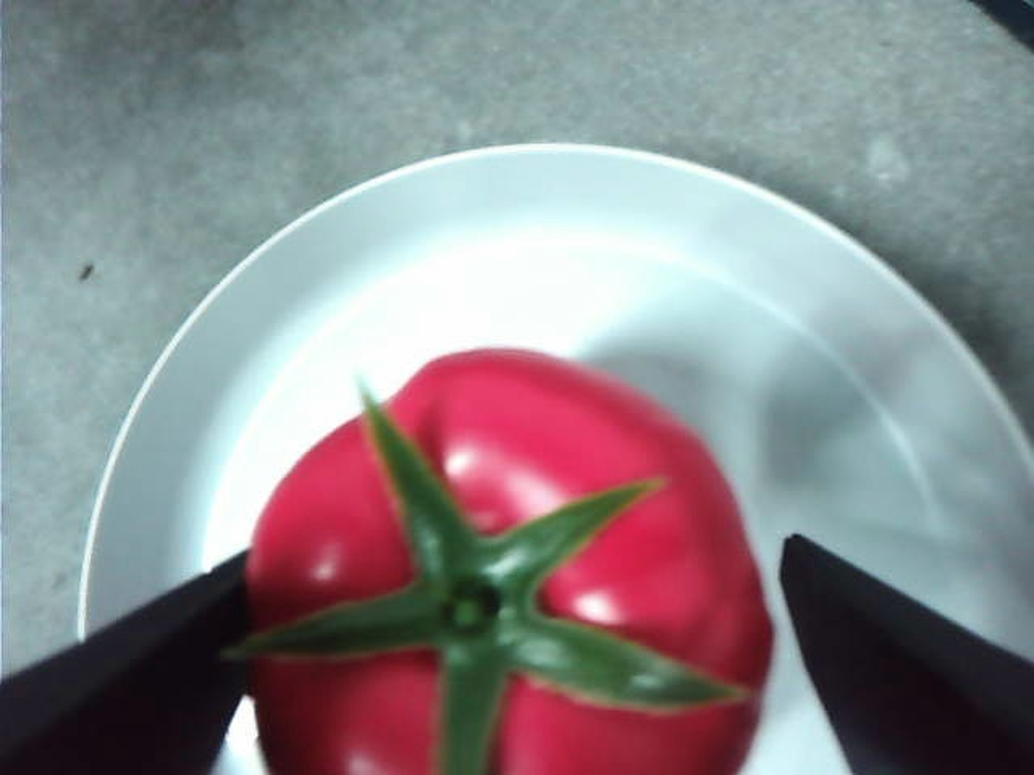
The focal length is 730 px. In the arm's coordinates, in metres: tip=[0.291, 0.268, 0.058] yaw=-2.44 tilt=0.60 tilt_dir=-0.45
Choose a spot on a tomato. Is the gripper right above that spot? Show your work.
Tomato: pixel (529, 435)
Where the gripper would land: (535, 560)
Error right in the picture ≈ 0.008 m
Error up in the picture ≈ 0.018 m
Picture right, in the arm's axes = (cos(yaw), sin(yaw)) = (cos(-2.44), sin(-2.44)) = (-0.764, -0.645)
Picture up, in the arm's axes = (-sin(yaw), cos(yaw)) = (0.645, -0.764)
Move = error right * picture right + error up * picture up = 0.008 * (-0.764, -0.645) + 0.018 * (0.645, -0.764) = (0.005, -0.019) m
Goal = tip + move = (0.291, 0.268) + (0.005, -0.019) = (0.296, 0.249) m
Length of the move = sqrt(0.005^2 + (-0.019)^2) = 0.01965 m
Lined up (within 0.02 m)? 0.01965 < 0.02, so yes
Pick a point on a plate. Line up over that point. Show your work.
Plate: pixel (863, 436)
Where the gripper would land: (535, 560)
Error right in the picture ≈ 0.056 m
Error up in the picture ≈ 0.023 m
Picture right, in the arm's axes = (cos(yaw), sin(yaw)) = (cos(-2.44), sin(-2.44)) = (-0.764, -0.645)
Picture up, in the arm's axes = (-sin(yaw), cos(yaw)) = (0.645, -0.764)
Move = error right * picture right + error up * picture up = 0.056 * (-0.764, -0.645) + 0.023 * (0.645, -0.764) = (-0.028, -0.054) m
Goal = tip + move = (0.291, 0.268) + (-0.028, -0.054) = (0.263, 0.214) m
Length of the move = sqrt((-0.028)^2 + (-0.054)^2) = 0.061 m
Lined up already (within 0.02 m)? 0.061 >= 0.02, so no
